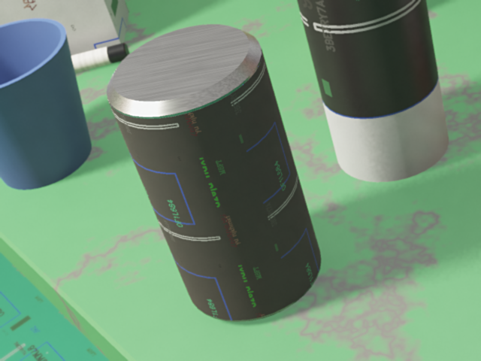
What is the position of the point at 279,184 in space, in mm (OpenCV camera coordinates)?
(16, 2, 392)

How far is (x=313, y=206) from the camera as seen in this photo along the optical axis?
48.0 cm

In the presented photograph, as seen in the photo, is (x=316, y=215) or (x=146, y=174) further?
(x=316, y=215)

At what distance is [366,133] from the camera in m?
0.464

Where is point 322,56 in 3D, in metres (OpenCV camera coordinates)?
(0.039, -0.060, 0.448)

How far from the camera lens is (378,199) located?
471mm

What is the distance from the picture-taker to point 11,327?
1.499 m

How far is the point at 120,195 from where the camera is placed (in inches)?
21.05

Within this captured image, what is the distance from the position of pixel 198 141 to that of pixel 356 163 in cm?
14.1

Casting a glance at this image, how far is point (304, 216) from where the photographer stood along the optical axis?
16.39 inches

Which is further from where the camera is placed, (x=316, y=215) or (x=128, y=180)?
(x=128, y=180)

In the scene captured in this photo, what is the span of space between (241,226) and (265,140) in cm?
3.8

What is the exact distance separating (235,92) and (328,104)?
12.1cm

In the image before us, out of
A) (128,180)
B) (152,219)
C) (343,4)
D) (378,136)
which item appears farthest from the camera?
(128,180)

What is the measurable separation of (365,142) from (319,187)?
3.9 centimetres

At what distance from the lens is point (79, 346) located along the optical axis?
1.422m

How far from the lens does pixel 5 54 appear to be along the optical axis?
582 millimetres

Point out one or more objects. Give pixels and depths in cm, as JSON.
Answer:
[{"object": "cup", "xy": [39, 106], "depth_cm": 52.7}]
